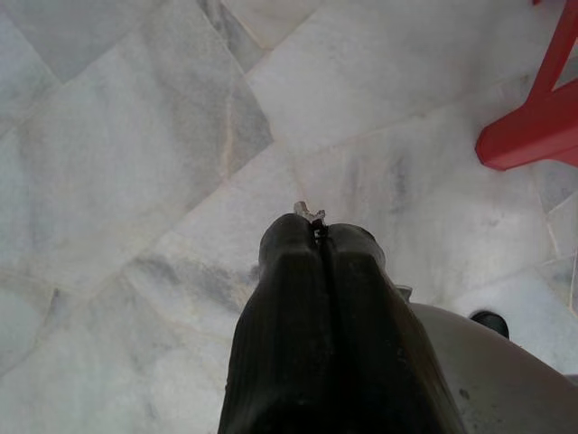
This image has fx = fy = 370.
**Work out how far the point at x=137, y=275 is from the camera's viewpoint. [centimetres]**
about 65.0 cm

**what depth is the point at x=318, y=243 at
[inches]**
about 3.3 in

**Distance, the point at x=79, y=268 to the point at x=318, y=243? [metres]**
about 0.697 m

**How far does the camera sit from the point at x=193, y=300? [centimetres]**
about 64.1 cm

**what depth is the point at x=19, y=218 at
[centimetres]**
about 67.1 cm

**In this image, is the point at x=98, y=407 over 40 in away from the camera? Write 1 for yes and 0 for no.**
0

